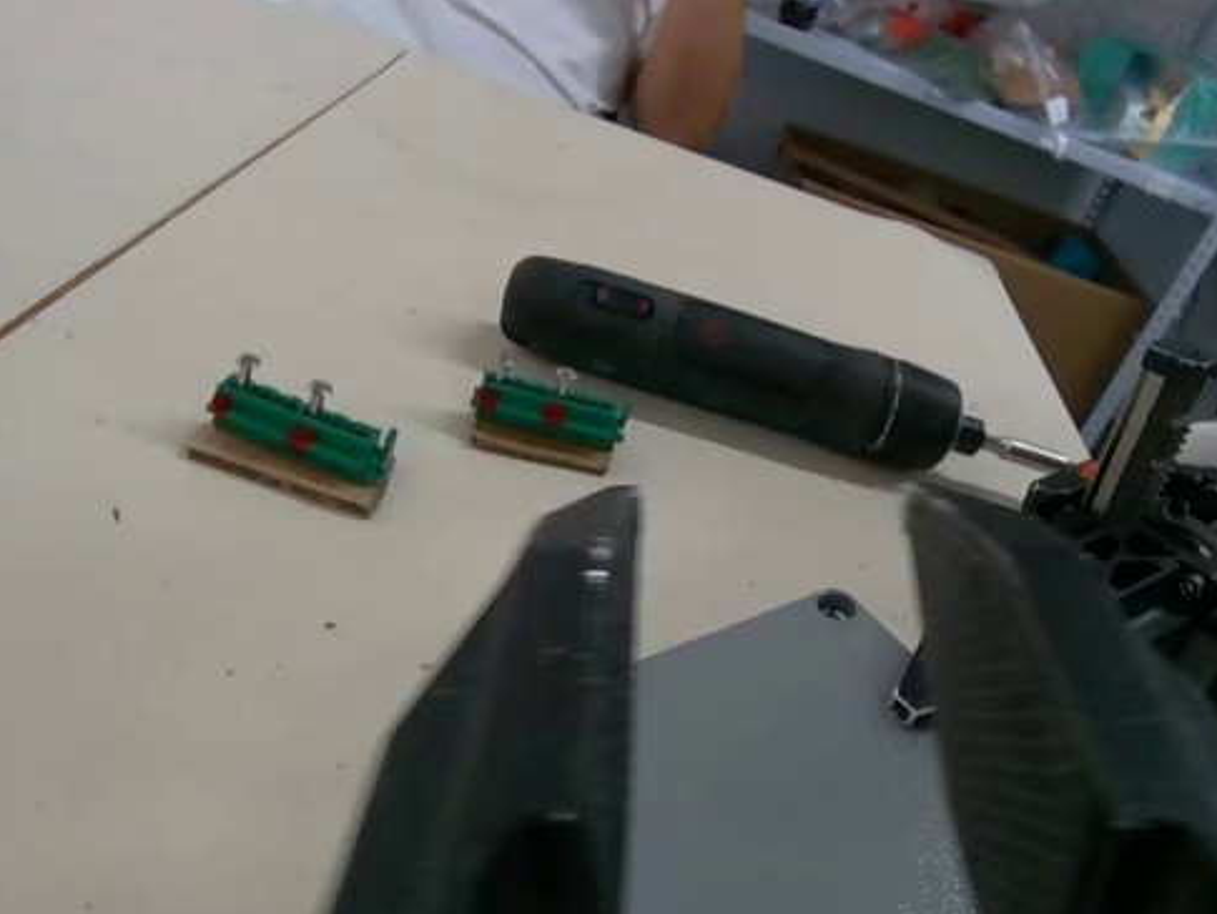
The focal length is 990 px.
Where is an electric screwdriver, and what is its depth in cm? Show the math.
Location: (874, 408)
Endpoints: (771, 429), (800, 333)
Apparent span = √((800 − 771)² + (429 − 333)²) = 100 px
Actual span ≈ 3.5 cm
Distance = focal length × actual span / apparent span = 990 × 3.5 / 100 = 34.6 cm
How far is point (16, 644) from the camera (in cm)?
19.3
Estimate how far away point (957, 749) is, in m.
0.082
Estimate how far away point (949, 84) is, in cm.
142.5
